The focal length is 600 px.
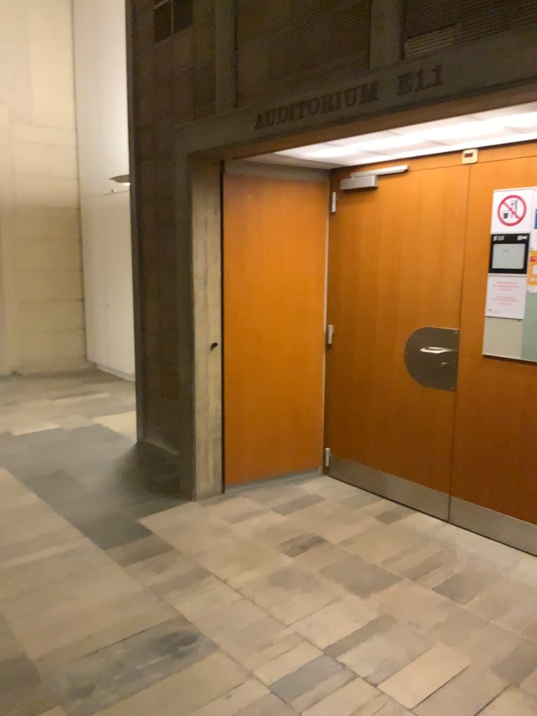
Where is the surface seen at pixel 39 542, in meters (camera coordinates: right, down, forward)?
(-1.20, 1.01, 3.14)

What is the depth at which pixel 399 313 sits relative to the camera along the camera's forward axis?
11.9 feet

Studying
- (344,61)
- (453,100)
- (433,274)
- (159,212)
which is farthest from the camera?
(159,212)

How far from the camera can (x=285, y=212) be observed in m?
3.88

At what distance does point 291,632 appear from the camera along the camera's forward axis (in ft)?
7.97

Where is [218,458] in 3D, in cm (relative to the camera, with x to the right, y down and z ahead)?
(-32, 70, 385)

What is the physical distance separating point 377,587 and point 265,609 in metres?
0.55

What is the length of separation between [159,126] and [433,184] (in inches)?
80.2

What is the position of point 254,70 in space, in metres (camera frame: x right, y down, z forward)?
(-0.07, -1.59, 3.39)

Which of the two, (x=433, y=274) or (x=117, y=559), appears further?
(x=433, y=274)

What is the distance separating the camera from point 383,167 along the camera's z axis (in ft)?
11.8

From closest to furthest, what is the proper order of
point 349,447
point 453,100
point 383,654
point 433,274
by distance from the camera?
point 453,100
point 383,654
point 433,274
point 349,447

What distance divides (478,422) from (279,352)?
1340 millimetres

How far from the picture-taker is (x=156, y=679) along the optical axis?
214 cm

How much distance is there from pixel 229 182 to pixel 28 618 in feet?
8.40

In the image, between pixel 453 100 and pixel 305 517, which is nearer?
pixel 453 100

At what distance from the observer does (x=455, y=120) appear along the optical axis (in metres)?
2.55

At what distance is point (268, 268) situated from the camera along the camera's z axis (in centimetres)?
386

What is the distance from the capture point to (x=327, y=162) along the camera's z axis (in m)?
3.62

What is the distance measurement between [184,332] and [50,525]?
4.39 ft

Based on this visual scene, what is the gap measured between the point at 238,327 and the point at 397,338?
100 centimetres

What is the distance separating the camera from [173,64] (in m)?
4.05

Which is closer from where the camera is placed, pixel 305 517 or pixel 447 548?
pixel 447 548
